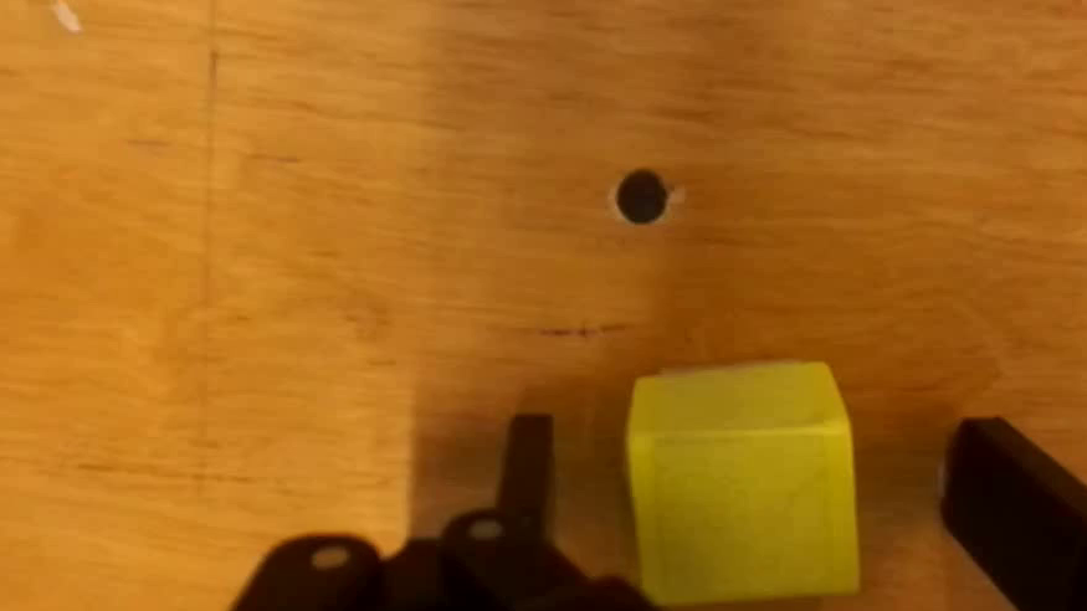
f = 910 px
the yellow cube located at x=745, y=501 depth estimate	14.9 cm
estimated width of the yellow cube located at x=745, y=501	3.6 cm
